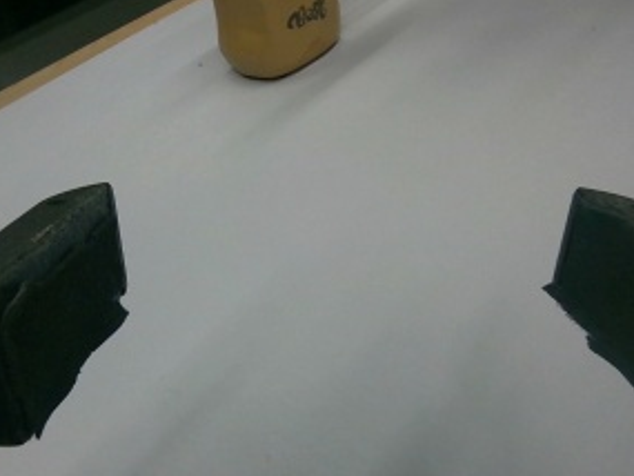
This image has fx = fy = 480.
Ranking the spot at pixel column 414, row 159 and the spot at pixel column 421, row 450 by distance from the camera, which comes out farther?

The spot at pixel column 414, row 159.

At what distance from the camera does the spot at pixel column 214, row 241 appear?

21.7 cm.

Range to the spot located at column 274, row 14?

28.4 cm.

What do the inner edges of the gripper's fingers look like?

They look ragged and torn in places, with jagged bits sticking out.

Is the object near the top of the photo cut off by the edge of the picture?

Yes, only its lower part is in view.

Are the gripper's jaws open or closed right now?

The gripper is open, with a wide gap between its two dark fingers.

